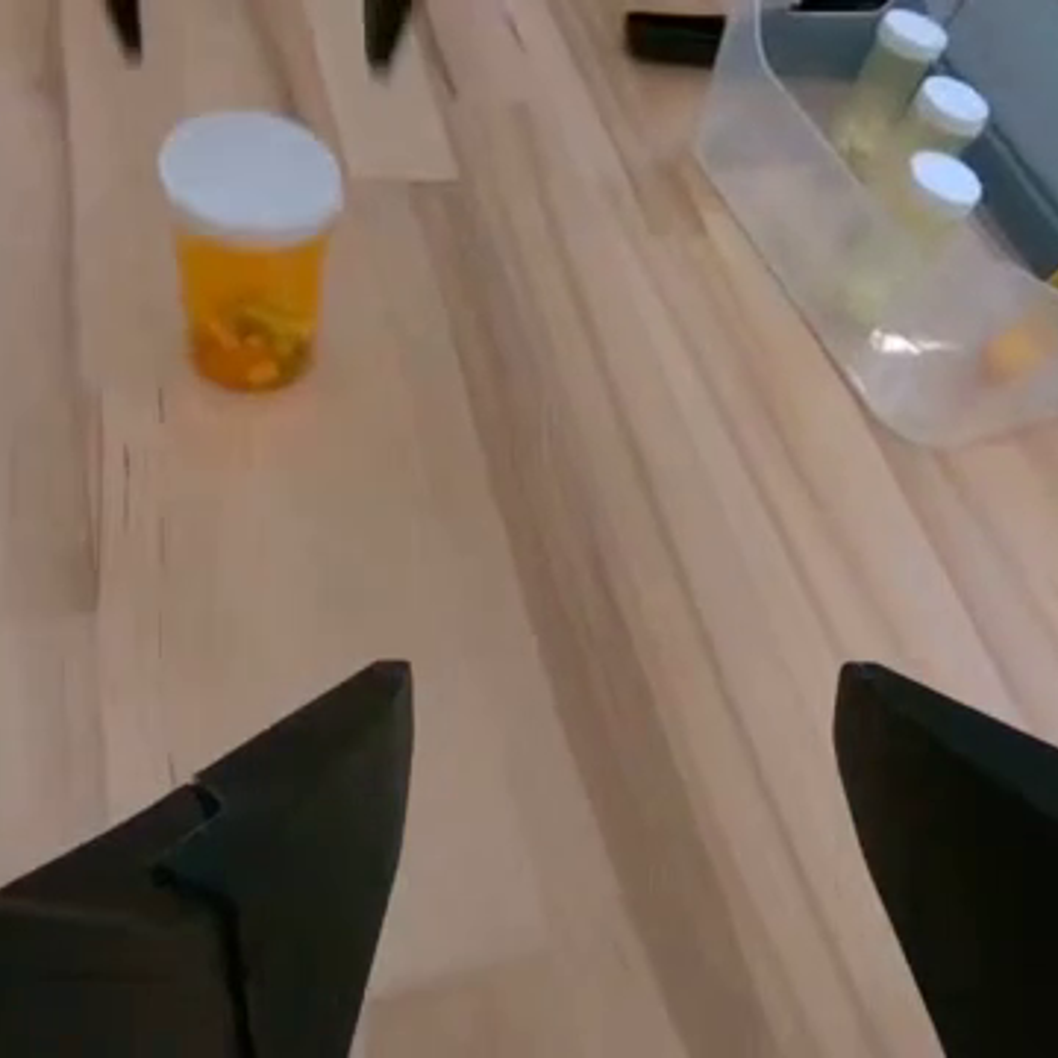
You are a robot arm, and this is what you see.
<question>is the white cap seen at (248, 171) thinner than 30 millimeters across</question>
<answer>No.</answer>
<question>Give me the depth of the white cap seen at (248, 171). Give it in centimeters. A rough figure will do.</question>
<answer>Approximately 24 centimeters.</answer>
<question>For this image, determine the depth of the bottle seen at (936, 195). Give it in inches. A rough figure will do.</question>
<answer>Maybe 12 inches.</answer>
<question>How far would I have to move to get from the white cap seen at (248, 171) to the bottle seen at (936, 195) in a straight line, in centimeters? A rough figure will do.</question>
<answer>Straight line: 22 centimeters.</answer>
